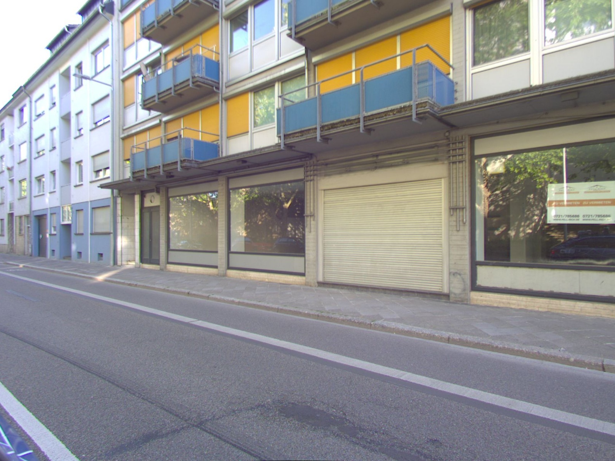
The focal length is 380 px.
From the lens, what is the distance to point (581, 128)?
6.75 m

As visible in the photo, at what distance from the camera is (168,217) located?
15577 mm

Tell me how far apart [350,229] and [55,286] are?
10072mm

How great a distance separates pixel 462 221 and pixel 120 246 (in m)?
15.9

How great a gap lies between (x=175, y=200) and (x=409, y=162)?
10661mm

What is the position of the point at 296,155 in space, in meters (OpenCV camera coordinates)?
(-0.30, -2.02, 10.62)

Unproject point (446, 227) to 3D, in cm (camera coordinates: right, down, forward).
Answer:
(297, -6, 826)

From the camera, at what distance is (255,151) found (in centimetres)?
1070

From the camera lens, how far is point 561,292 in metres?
6.95

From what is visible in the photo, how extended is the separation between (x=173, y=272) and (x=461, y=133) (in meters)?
11.8

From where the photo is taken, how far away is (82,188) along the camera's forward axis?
21.5 meters

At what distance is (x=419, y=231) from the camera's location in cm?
865

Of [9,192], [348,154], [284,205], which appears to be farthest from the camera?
[9,192]

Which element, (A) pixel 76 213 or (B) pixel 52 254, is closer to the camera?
(A) pixel 76 213

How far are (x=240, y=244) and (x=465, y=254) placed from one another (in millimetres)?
7866

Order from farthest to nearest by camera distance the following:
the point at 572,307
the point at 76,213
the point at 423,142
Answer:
the point at 76,213
the point at 423,142
the point at 572,307

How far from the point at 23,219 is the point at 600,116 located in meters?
36.3

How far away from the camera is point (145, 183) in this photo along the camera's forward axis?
15.7 metres

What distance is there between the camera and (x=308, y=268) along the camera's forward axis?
10575 mm

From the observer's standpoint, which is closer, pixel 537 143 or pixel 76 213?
pixel 537 143

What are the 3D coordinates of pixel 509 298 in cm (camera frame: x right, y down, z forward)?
(387, 126, 746)

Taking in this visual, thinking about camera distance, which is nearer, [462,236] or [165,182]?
[462,236]

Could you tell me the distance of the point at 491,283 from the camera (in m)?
7.68
